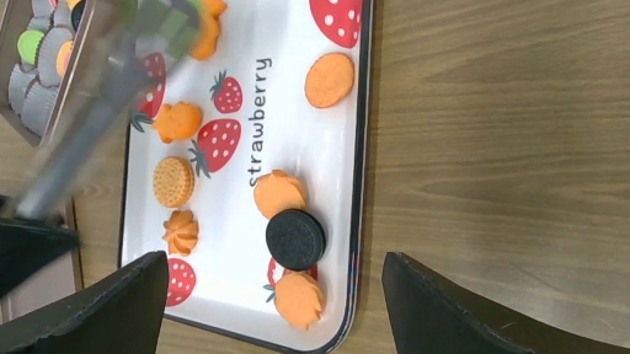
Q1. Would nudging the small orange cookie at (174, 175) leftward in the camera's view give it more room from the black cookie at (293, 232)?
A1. yes

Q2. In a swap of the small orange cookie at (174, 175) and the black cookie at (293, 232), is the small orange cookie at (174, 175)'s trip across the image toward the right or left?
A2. right

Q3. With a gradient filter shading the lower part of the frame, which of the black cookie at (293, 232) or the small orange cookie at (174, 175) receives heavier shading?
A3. the black cookie

